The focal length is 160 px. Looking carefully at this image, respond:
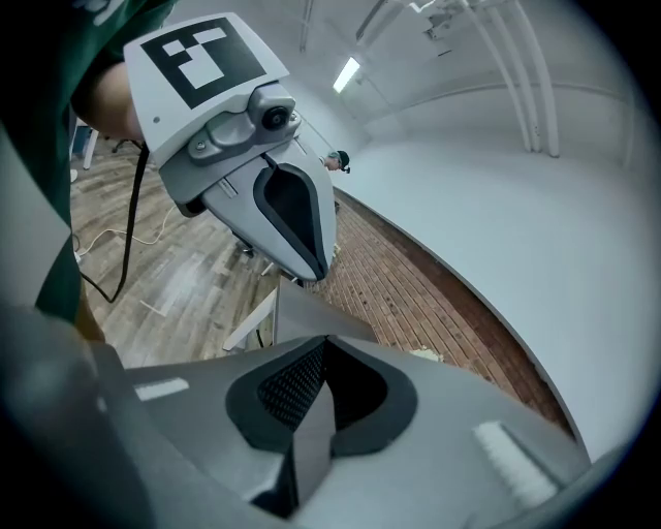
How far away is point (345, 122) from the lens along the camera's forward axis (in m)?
3.134

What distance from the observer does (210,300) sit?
106.1cm

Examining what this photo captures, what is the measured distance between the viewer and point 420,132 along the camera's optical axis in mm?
1965

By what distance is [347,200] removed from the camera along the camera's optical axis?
2731 mm

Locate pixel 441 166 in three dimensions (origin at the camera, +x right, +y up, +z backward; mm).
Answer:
(1163, 979, -1295)

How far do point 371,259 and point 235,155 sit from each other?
5.108 feet

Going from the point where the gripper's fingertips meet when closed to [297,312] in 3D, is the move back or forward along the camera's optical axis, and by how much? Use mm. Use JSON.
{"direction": "forward", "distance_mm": 529}

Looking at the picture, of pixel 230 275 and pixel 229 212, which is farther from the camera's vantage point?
pixel 230 275

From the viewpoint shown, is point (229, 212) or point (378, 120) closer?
point (229, 212)

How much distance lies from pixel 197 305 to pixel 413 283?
1.645 m

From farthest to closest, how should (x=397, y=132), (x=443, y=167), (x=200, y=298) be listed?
(x=397, y=132) → (x=443, y=167) → (x=200, y=298)

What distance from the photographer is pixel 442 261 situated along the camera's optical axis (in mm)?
920

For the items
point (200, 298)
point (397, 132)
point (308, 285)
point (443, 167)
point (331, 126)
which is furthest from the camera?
point (331, 126)

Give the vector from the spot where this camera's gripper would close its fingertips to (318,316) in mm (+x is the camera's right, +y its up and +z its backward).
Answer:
(-50, -219, -620)

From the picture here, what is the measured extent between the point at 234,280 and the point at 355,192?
209.7 centimetres

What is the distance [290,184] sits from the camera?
0.116 meters

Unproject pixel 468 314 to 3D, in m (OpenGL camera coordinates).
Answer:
(0.818, -0.324, -0.724)

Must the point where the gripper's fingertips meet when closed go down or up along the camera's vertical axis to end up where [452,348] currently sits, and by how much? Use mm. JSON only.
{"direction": "down", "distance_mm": 455}

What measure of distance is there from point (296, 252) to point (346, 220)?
2.340m

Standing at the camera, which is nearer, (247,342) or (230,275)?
(247,342)

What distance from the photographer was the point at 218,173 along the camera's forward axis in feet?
0.239

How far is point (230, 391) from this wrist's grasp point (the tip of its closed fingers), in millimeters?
73

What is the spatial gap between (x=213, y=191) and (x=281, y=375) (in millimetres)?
102

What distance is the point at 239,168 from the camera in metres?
0.080

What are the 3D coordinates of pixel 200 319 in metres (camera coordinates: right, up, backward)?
(-0.933, -0.430, -0.897)

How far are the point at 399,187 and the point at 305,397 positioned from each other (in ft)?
6.526

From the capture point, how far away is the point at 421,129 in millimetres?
1980
